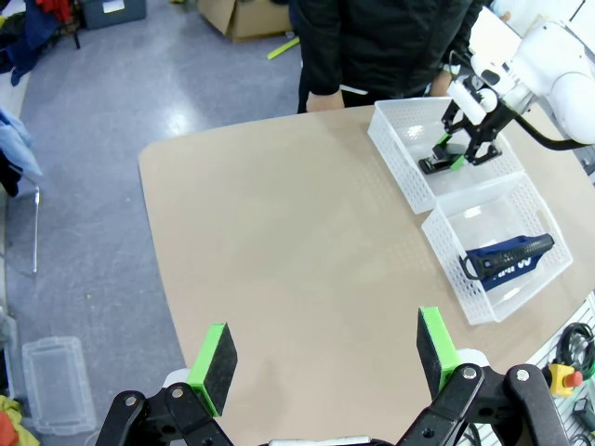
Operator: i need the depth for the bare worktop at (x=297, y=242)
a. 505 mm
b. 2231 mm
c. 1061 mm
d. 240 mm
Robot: a
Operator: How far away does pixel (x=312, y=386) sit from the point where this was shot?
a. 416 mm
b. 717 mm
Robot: a
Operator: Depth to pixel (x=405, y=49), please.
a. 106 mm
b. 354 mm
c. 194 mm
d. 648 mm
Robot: d
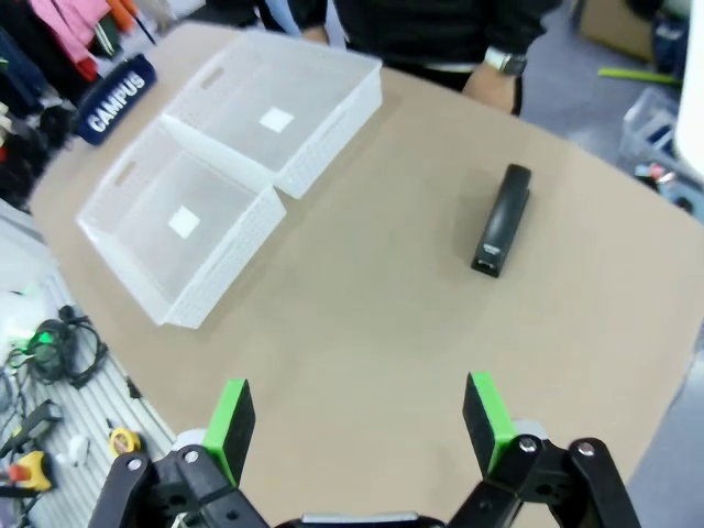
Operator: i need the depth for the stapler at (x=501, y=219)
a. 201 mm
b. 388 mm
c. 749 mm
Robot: b
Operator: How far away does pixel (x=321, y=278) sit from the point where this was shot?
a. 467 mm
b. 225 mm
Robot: a
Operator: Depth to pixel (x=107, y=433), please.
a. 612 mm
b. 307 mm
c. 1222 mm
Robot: a
